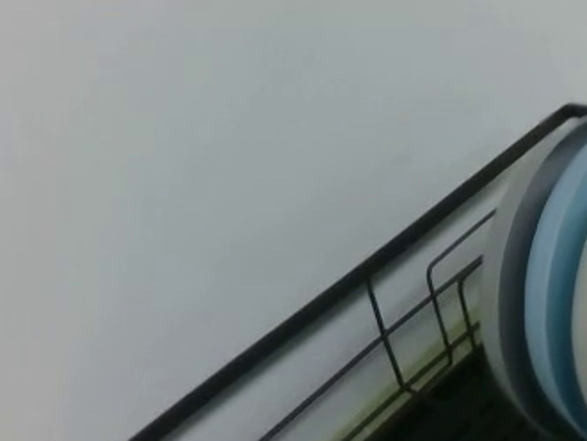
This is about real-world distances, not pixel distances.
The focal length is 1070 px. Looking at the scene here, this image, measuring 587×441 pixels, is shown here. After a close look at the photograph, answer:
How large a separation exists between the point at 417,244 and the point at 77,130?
27.3 cm

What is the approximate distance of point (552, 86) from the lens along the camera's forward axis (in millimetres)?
754

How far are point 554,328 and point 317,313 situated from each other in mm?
154

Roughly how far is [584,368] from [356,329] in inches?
7.25

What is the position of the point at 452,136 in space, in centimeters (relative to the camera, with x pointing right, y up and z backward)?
(10.2, 5.4, -69.3)

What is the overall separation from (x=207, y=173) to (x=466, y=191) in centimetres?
21.7

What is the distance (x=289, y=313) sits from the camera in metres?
0.631

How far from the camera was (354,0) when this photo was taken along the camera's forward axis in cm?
60.3

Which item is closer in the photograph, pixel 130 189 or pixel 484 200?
pixel 130 189

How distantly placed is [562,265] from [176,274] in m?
0.197

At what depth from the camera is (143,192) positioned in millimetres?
537

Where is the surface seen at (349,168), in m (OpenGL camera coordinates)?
(0.033, 0.031, -0.635)

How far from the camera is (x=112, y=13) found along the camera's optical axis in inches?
19.57

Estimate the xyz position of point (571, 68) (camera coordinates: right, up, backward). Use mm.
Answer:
(196, 107, -764)

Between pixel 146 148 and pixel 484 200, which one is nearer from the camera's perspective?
pixel 146 148

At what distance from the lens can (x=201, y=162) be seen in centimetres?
55.7

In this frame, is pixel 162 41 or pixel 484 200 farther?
pixel 484 200

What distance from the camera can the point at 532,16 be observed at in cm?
71.9

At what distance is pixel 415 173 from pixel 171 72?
20.7cm

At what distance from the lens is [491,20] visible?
691mm

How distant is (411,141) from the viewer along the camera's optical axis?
66.7cm
